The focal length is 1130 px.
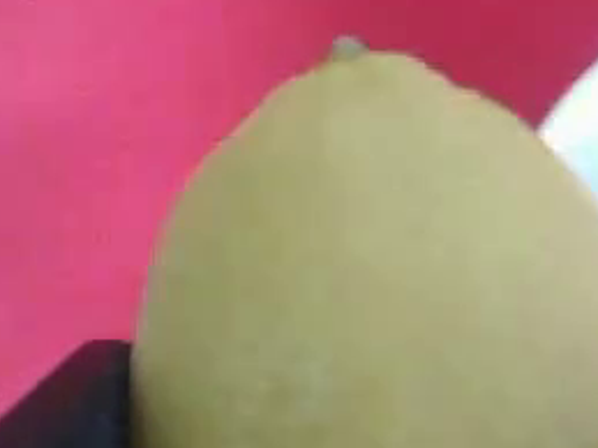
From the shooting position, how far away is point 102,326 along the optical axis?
0.772 feet

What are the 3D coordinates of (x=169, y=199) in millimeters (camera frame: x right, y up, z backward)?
(-26, 5, -238)

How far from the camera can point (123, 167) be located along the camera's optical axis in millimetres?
236

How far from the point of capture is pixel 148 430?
11.1 centimetres

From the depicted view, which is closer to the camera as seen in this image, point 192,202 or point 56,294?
point 192,202

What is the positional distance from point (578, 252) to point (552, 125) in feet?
0.33

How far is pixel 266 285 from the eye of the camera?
0.10 metres

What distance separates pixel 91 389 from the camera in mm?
107

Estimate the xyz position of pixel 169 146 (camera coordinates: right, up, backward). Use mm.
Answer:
(-27, 16, -238)

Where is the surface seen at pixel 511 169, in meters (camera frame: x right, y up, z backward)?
(0.020, 0.005, -0.107)

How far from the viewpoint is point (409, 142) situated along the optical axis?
0.11 metres

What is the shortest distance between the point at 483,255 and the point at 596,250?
0.01 metres

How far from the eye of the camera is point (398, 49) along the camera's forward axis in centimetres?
24.6

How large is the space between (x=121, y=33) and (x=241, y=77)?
26mm

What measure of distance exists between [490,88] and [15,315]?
0.11m

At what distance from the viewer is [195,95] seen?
23.9cm

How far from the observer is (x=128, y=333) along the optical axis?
236mm

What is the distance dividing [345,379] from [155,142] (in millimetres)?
147

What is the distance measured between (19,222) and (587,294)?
0.505 ft
